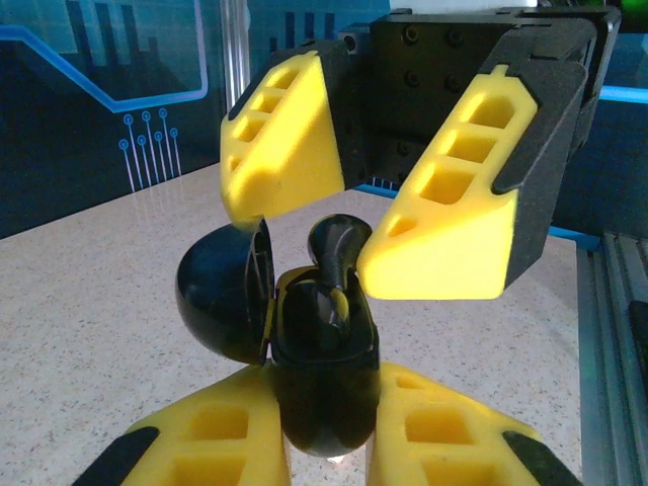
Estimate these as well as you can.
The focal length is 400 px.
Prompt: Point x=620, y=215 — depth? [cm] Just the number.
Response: 61

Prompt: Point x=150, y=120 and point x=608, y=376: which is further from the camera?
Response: point x=150, y=120

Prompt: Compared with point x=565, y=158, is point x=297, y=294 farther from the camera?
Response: No.

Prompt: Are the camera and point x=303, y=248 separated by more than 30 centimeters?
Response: Yes.

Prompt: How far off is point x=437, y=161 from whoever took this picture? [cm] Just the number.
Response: 10

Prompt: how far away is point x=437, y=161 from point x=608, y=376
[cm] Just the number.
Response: 40

